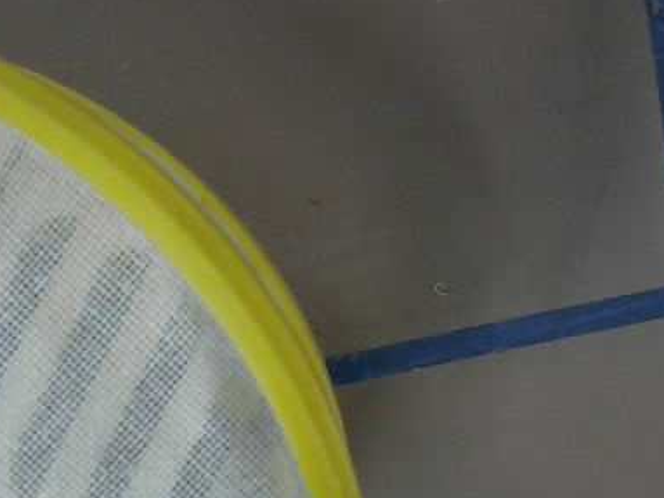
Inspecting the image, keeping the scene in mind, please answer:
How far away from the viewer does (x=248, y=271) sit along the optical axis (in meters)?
0.123

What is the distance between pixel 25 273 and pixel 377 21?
147 mm

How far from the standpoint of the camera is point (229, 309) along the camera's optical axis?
0.390 ft

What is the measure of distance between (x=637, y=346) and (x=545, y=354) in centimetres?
3.0

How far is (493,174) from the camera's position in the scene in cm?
26.0

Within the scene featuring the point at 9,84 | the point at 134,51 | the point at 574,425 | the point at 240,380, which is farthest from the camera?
the point at 574,425

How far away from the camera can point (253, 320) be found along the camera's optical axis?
0.119 m

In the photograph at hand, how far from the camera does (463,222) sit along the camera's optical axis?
260 millimetres

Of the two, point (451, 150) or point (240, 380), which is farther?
point (451, 150)

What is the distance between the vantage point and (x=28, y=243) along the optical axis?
146 mm

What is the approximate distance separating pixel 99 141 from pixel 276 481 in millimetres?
71

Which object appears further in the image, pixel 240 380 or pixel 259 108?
pixel 259 108

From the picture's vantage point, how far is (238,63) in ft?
0.821

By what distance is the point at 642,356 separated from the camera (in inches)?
10.61

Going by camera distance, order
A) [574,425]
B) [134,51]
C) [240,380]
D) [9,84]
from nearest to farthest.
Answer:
[9,84], [240,380], [134,51], [574,425]

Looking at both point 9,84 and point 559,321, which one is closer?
point 9,84

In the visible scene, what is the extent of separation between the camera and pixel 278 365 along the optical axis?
120 mm

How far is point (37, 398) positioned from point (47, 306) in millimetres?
18

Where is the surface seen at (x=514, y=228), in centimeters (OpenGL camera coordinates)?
(5.8, 0.6, -26.2)

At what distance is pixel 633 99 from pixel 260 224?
0.123 m

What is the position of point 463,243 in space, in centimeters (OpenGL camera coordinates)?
(4.2, 0.2, -26.1)

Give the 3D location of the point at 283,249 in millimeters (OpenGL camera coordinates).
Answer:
(-15, 0, -256)

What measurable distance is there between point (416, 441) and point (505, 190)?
8.7 centimetres
